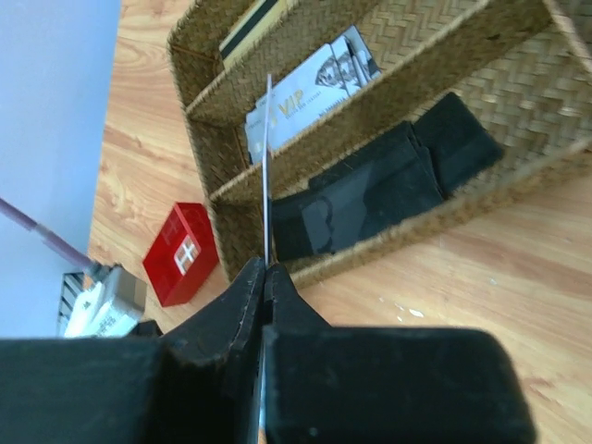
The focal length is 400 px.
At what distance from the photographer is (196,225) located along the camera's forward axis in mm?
391

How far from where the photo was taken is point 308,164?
0.307 meters

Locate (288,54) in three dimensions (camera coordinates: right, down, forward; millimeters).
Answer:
(-6, -132, 310)

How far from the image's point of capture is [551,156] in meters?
0.171

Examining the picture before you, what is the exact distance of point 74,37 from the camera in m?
0.559

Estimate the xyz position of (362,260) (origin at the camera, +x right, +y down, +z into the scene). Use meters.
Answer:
(0.045, 0.026, 0.271)

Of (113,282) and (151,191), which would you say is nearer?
(113,282)

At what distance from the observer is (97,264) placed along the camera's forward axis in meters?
0.267

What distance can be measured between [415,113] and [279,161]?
0.099 meters

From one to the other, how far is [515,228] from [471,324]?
65 mm

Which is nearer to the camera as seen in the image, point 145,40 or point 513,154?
point 513,154

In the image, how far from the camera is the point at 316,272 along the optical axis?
0.255 m

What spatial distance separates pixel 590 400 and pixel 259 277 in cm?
20.4

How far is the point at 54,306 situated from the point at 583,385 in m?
0.731

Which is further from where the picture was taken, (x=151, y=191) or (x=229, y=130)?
(x=151, y=191)

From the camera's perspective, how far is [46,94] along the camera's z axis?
558 mm

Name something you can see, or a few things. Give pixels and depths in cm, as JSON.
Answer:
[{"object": "red block", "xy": [182, 252], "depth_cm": 41.7}]

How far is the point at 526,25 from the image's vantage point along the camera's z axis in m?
0.217
